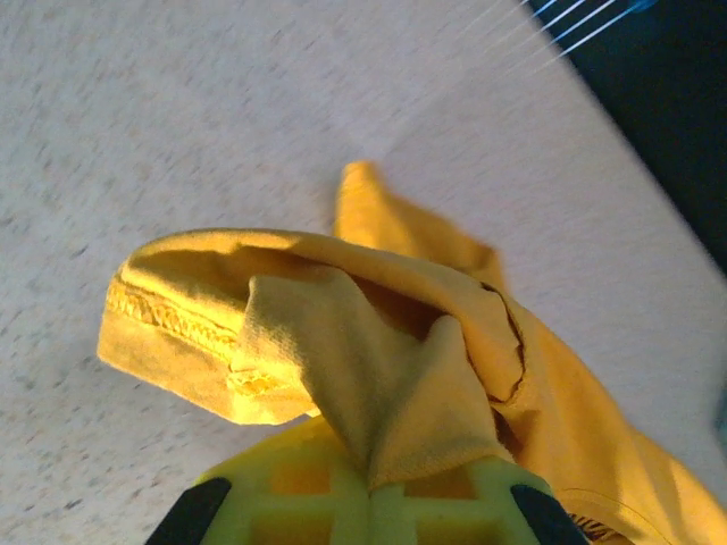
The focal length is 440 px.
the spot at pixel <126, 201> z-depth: 23.5 centimeters
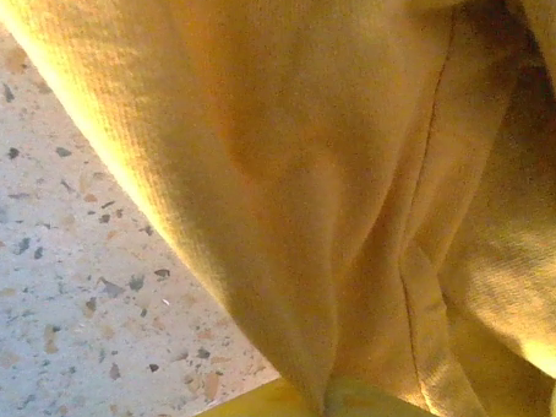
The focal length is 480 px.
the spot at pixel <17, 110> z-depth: 7.8 centimeters
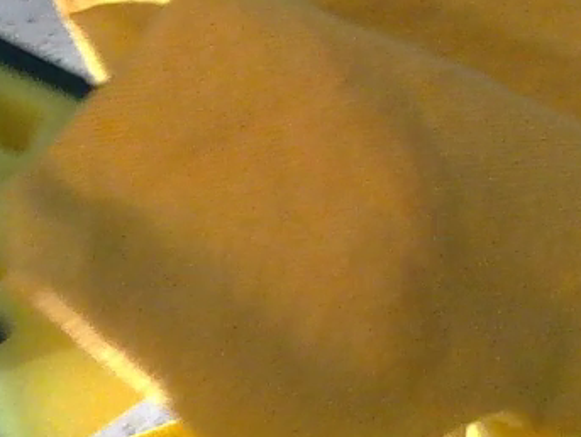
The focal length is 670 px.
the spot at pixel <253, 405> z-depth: 6.7 centimeters
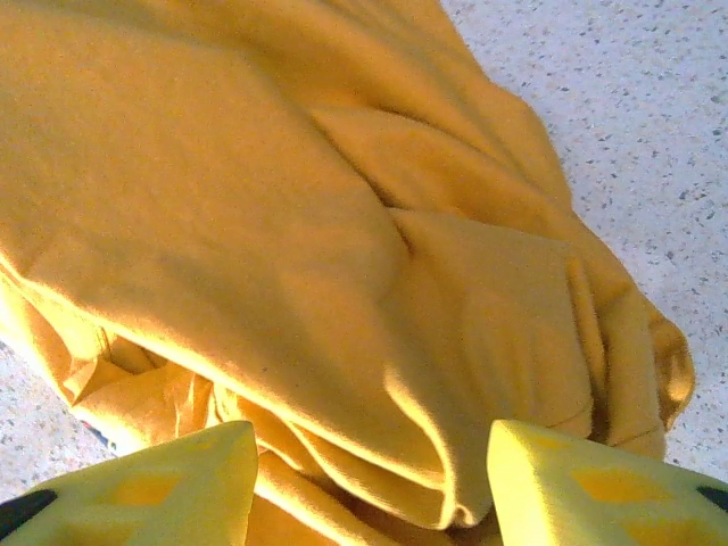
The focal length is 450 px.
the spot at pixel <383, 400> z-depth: 14.8 centimeters
